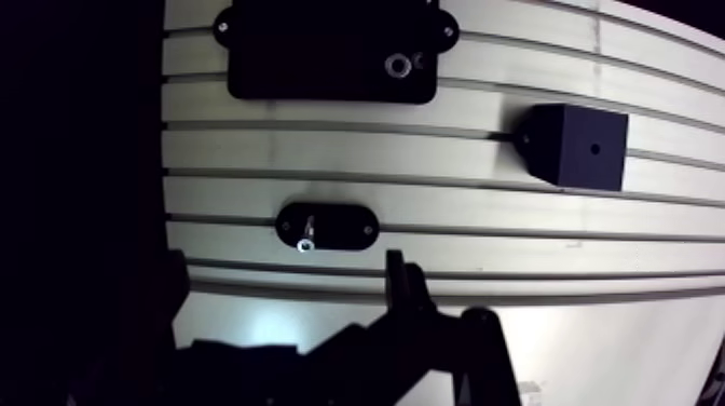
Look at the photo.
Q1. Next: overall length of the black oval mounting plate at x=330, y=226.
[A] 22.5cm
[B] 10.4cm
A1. [B] 10.4cm

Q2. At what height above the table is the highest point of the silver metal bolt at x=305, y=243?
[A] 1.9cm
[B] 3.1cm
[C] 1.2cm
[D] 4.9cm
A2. [D] 4.9cm

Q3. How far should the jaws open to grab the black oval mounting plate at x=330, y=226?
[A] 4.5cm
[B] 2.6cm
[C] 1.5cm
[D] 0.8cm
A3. [A] 4.5cm

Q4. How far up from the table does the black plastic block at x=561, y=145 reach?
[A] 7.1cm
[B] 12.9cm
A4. [A] 7.1cm

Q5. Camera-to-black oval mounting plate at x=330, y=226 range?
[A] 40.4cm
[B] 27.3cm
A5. [A] 40.4cm

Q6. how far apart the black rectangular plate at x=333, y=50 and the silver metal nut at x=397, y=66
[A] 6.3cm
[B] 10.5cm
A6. [A] 6.3cm

